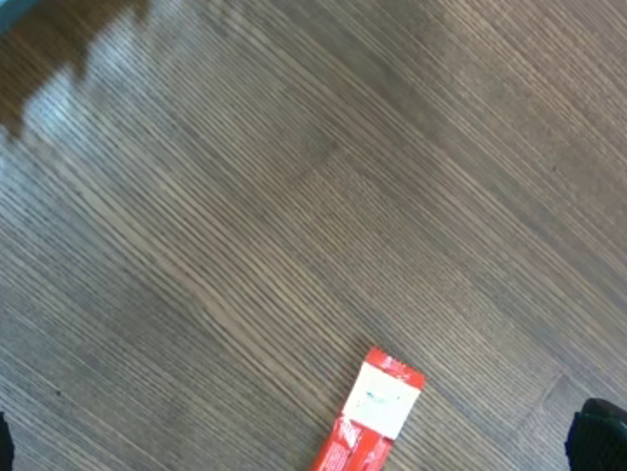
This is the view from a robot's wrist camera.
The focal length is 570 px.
Could you check which is nearer to the camera, the surface at (x=593, y=317) or the surface at (x=155, y=145)?
=> surface at (x=155, y=145)
Could you check which is nearer to the camera, the surface at (x=556, y=209) or the surface at (x=221, y=33)?
=> surface at (x=221, y=33)
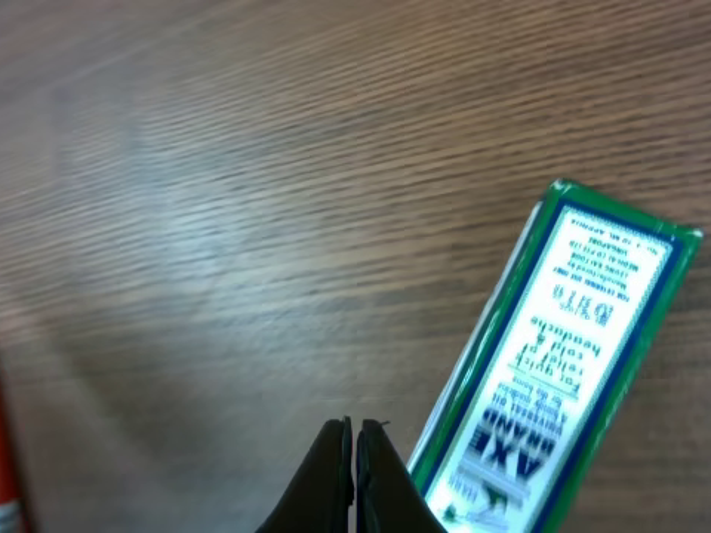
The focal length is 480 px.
Could you check which is nearer to the camera, the surface at (x=350, y=178) or the surface at (x=137, y=320)?
=> surface at (x=350, y=178)
Could you check which is nearer to the camera, the surface at (x=699, y=145) or the surface at (x=242, y=471)?
=> surface at (x=699, y=145)
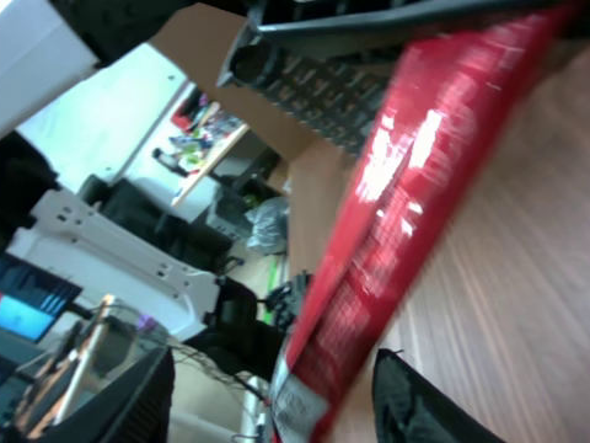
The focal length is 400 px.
Could you check which is nearer to the camera, the surface at (x=64, y=215) or the surface at (x=349, y=403)?
=> surface at (x=64, y=215)
Could you check which is nearer to the camera, the surface at (x=26, y=399) or the surface at (x=140, y=302)?
=> surface at (x=140, y=302)
